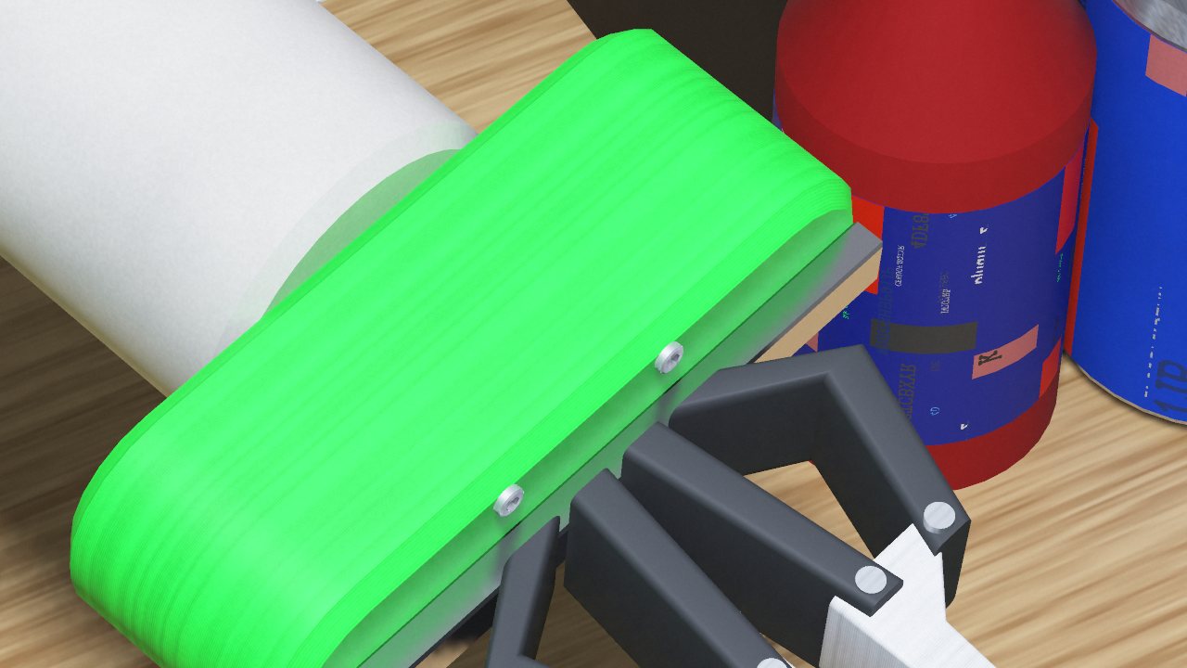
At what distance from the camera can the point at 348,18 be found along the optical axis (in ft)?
3.703

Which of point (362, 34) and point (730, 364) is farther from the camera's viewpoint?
point (362, 34)

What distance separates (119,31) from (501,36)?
0.340m

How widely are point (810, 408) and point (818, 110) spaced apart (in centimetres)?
19.6

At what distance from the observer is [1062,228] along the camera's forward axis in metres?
1.007

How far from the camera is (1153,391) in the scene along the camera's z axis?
3.441ft

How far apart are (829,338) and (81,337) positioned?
15.6cm

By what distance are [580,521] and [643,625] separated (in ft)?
0.059

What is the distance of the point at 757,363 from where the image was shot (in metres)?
0.785

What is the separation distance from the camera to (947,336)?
1.010m

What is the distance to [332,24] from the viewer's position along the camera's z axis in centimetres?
80.3

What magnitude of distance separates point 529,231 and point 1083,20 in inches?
9.22

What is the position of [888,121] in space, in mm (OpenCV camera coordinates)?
(54, -39, 973)

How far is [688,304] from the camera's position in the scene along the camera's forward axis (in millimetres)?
781

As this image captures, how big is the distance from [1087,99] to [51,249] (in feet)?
0.849

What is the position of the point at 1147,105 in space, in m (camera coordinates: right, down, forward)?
(0.103, -0.043, 0.995)

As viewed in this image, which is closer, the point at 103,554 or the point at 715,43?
the point at 103,554

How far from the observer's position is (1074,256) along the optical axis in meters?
1.044

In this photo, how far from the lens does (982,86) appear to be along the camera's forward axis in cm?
97.0

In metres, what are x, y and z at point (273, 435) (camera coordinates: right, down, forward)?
(-0.046, 0.015, 0.764)
